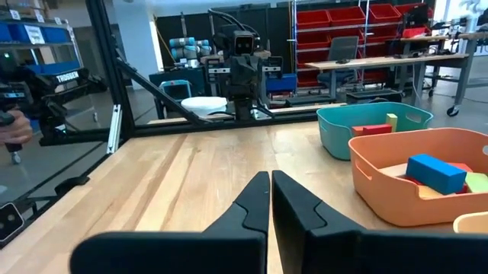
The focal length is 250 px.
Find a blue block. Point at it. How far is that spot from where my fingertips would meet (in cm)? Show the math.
Where the fingertips would meet: at (269, 180), depth ~ 10.9 cm
Blue block: at (439, 175), depth ~ 32.2 cm
Ahead = object depth - fingertip depth = 32.2 - 10.9 = 21.3 cm
Right of the fingertips ~ 24.5 cm
Down from the fingertips ~ 3.0 cm
Straight-line distance = sqrt(ahead**2 + right**2 + down**2) = sqrt(21.3**2 + 24.5**2 + 3.0**2) = 32.6 cm
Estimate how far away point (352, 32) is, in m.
4.097
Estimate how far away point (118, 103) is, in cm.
71.3
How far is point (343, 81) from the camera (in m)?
3.580
